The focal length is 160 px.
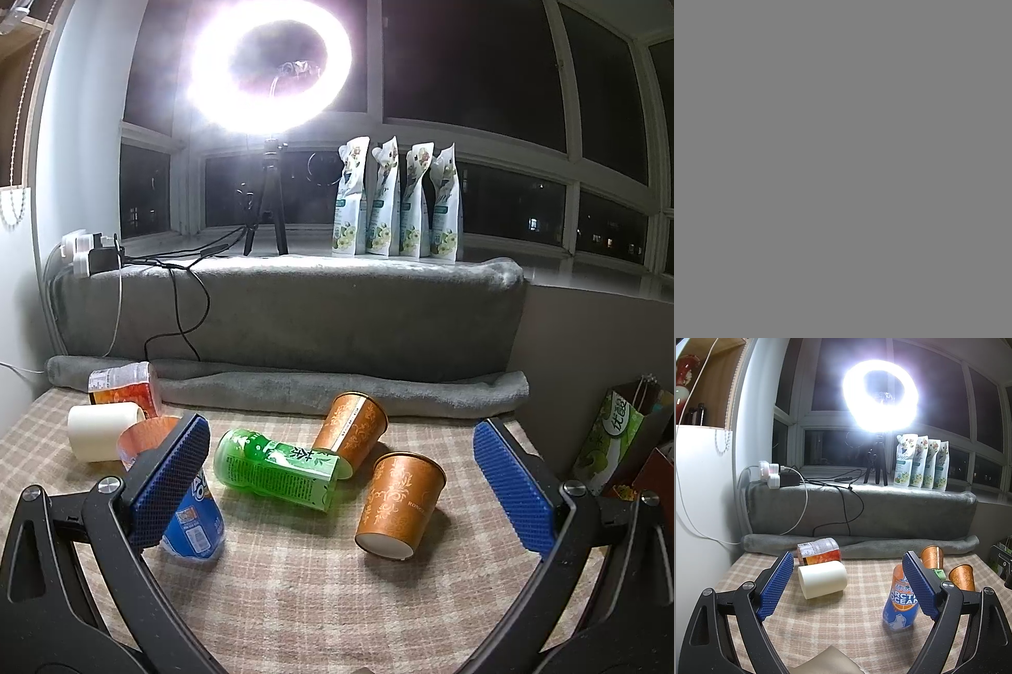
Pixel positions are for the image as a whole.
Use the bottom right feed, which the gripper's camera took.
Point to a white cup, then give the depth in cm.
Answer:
(822, 578), 29.1 cm

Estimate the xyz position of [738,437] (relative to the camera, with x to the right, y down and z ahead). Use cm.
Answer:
(-36.2, -23.7, 42.1)

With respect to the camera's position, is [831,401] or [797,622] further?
[831,401]

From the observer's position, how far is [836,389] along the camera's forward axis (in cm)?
100.4

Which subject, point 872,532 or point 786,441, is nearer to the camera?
point 872,532

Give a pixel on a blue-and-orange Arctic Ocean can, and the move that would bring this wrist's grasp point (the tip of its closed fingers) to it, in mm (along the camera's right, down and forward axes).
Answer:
(900, 599), offset (84, 106, 74)

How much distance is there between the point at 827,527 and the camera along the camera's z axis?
47.8 cm

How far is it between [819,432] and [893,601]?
3.954ft

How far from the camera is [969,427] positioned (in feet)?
3.475

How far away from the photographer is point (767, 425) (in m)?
0.618

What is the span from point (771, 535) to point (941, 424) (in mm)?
1485

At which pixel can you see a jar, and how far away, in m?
[818,551], 0.361 m

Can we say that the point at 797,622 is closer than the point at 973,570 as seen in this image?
Yes

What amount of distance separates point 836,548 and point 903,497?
24.8cm

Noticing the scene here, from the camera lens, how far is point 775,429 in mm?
854

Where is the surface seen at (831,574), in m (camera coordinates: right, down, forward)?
(-0.026, 0.139, 0.303)

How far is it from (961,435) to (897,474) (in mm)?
1131

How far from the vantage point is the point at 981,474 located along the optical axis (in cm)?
116.9

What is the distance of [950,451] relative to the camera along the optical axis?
1.156 m

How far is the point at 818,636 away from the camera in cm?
20.9
